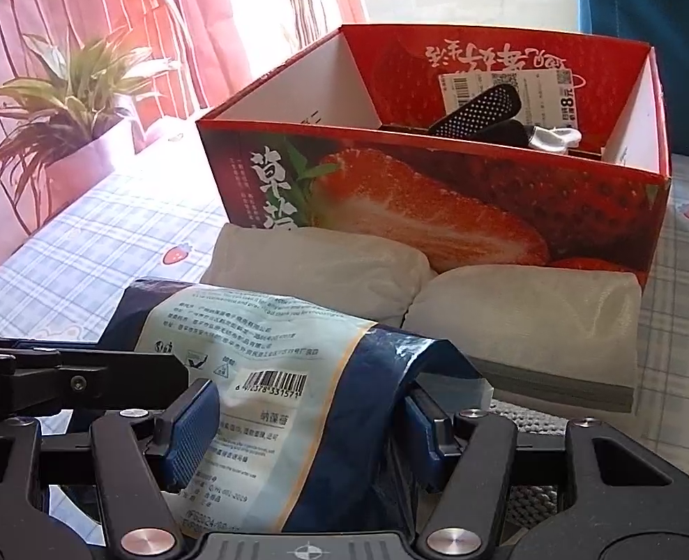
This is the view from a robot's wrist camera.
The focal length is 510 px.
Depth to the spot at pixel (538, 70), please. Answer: About 0.412 metres.
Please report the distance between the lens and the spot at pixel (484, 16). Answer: It's 1.844 metres away.
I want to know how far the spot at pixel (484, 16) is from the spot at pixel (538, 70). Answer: About 1.718 metres.
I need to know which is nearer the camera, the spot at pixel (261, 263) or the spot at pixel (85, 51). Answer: The spot at pixel (261, 263).
